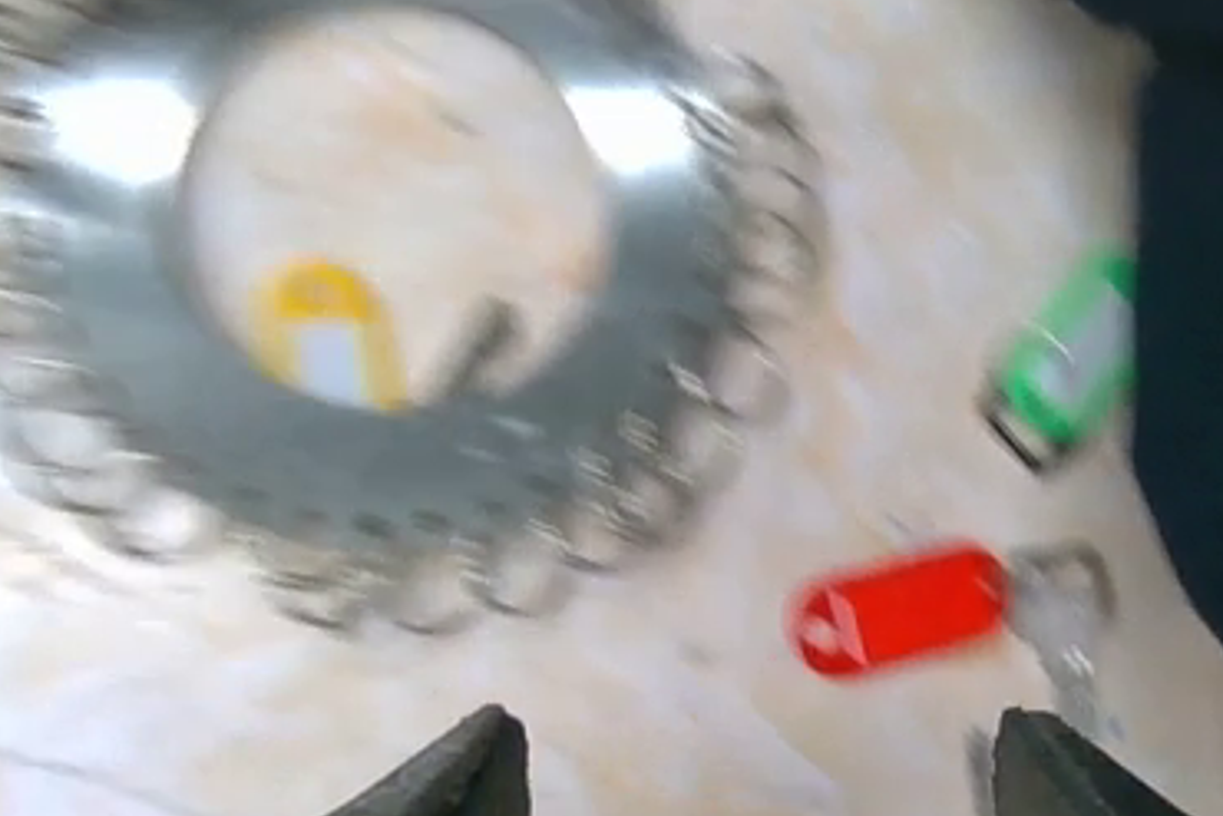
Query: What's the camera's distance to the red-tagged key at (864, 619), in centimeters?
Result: About 27.4 cm.
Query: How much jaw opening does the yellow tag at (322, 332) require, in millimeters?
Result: Maybe 27 mm.
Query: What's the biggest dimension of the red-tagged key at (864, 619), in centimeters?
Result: Maybe 4.8 cm.
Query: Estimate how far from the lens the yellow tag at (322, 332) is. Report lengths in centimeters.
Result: That's 25.7 cm.
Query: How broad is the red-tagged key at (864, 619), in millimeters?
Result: About 20 mm.
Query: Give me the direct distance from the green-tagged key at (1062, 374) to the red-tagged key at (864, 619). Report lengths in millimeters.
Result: I'd say 71 mm.
